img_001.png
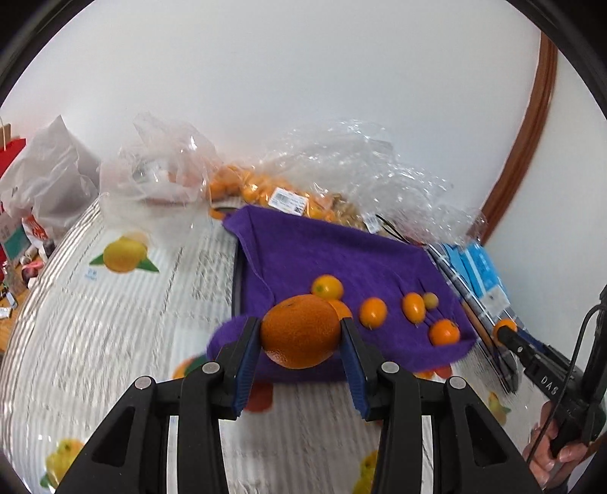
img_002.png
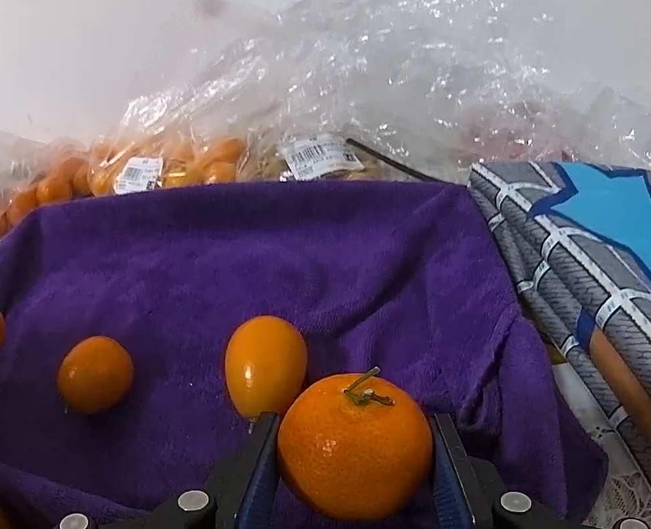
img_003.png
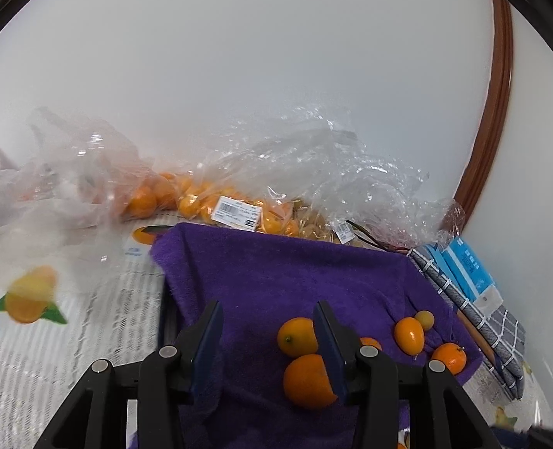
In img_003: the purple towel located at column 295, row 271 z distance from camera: 26.3 cm.
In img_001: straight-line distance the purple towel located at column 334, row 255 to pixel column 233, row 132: 28.9 cm.
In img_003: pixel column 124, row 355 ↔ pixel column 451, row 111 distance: 73.6 cm.
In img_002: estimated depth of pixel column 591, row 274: 14.2 cm.
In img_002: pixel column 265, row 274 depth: 22.4 cm.
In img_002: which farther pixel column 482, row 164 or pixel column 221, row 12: Pixel column 221, row 12.
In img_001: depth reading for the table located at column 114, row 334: 14.8 cm.
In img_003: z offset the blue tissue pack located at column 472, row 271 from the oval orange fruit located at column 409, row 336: 12.4 cm.
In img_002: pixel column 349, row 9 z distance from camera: 32.3 cm.
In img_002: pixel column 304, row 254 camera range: 23.5 cm.
